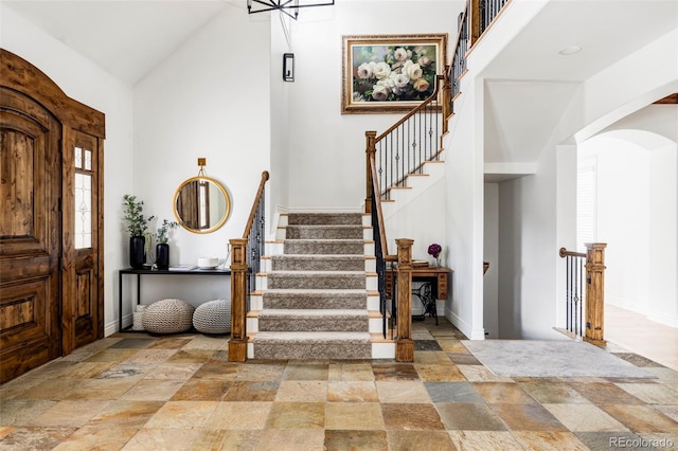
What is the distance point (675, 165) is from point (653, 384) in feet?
11.4

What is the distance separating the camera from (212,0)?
4.89m

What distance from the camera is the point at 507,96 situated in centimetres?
454

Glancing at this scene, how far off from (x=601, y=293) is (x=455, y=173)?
2063 mm

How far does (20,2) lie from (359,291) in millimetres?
3980

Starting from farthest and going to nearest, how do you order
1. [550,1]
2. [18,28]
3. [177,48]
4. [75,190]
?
[177,48] > [75,190] > [18,28] > [550,1]

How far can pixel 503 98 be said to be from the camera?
15.0 ft

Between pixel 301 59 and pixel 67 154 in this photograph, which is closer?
pixel 67 154

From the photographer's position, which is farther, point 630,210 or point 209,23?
point 630,210

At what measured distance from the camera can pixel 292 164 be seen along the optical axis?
666 cm

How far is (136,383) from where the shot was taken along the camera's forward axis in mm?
3303

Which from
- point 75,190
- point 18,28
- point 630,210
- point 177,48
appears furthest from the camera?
point 630,210

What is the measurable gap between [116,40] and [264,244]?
274 centimetres

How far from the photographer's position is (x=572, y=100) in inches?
181

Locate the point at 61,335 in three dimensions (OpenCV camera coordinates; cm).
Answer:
(-268, 106, 399)

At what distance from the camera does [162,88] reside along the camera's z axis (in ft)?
17.1

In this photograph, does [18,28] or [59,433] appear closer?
[59,433]

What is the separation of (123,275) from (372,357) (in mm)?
3250

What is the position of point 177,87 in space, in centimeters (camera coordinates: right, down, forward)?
(-203, -173, 518)

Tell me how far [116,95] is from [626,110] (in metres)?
5.53

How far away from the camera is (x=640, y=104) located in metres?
3.90

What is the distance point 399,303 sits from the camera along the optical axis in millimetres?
3787

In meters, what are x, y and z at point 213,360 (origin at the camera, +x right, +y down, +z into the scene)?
(-1.17, 1.26, 3.86)
